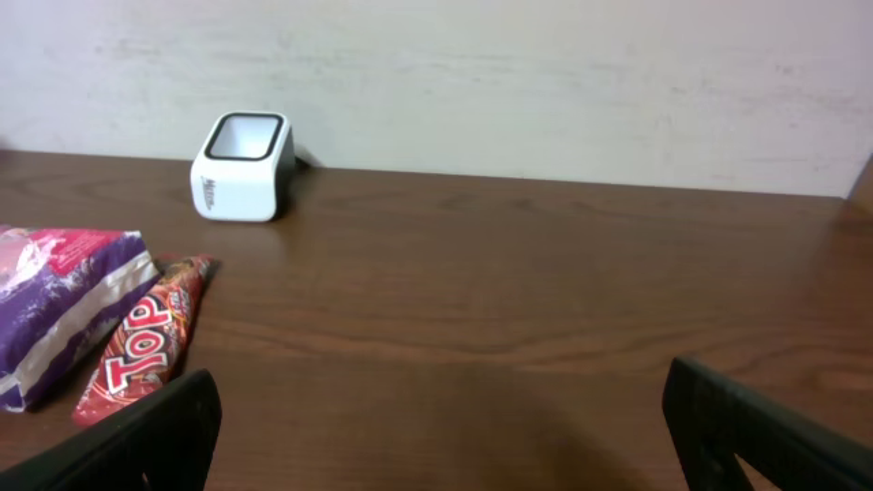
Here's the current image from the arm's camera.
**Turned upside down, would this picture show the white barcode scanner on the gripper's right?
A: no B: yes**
B

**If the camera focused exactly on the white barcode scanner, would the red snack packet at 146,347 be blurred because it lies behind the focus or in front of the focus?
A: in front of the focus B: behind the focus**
A

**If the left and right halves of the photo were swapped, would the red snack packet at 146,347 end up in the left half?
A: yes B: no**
B

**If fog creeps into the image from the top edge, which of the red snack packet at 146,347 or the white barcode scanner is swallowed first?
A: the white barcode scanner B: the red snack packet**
A

